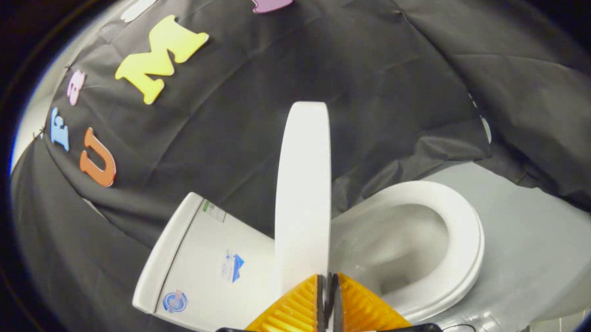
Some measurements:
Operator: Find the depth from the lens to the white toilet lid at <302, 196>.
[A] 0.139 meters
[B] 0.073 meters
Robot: [A]
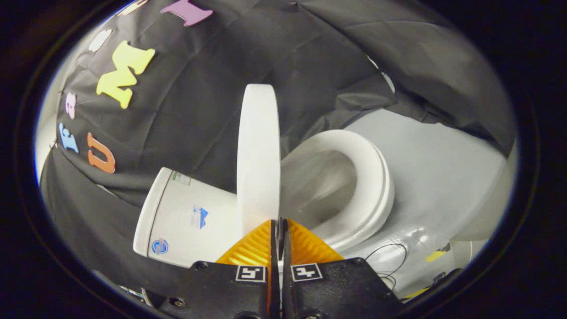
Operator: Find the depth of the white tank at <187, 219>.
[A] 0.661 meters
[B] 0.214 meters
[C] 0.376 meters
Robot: [C]
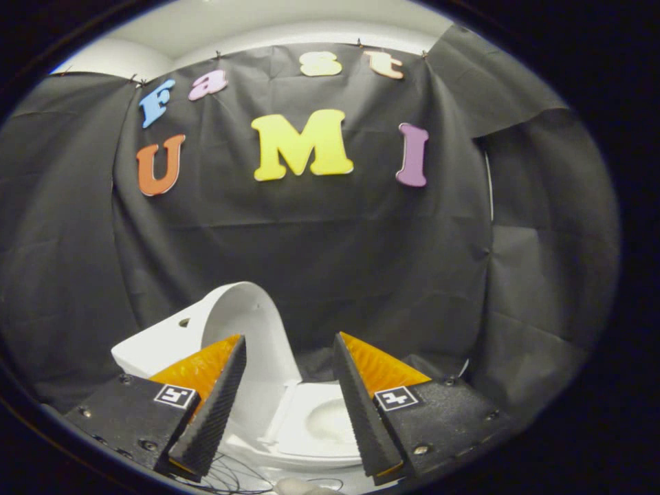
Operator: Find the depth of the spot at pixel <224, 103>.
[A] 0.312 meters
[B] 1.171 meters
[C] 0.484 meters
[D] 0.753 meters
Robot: [D]
